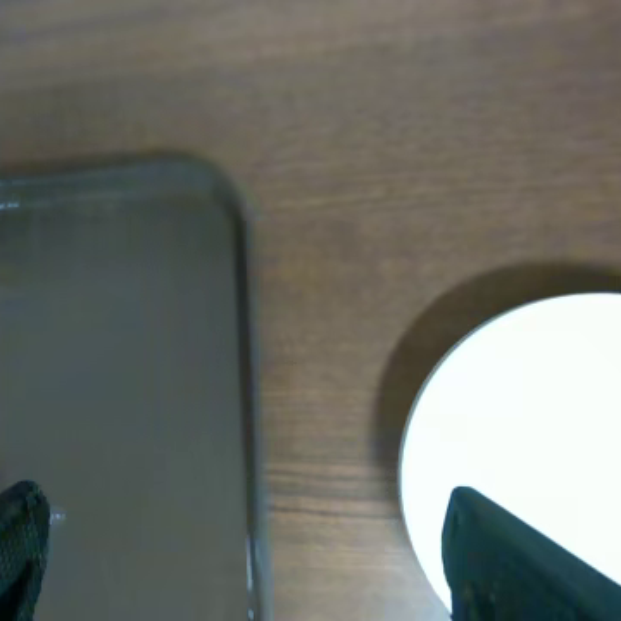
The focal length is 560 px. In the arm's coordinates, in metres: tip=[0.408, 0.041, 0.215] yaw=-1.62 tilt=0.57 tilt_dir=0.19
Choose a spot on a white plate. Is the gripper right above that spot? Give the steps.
White plate: at (604, 411)
Where the gripper would land: (302, 419)
Gap right in the image: about 0.156 m
Gap up in the image: about 0.007 m
Image right, in the arm's axes = (cos(yaw), sin(yaw)) = (cos(-1.62), sin(-1.62)) = (-0.049, -0.999)
Image up, in the arm's axes = (-sin(yaw), cos(yaw)) = (0.999, -0.049)
Move = gap right * image right + gap up * image up = 0.156 * (-0.049, -0.999) + 0.007 * (0.999, -0.049) = (-0.001, -0.156) m
Goal = tip + move = (0.408, 0.041) + (-0.001, -0.156) = (0.407, -0.115) m
Distance to move = sqrt((-0.001)^2 + (-0.156)^2) = 0.156 m
Lined up (within 0.02 m)? 0.156 >= 0.02, so no
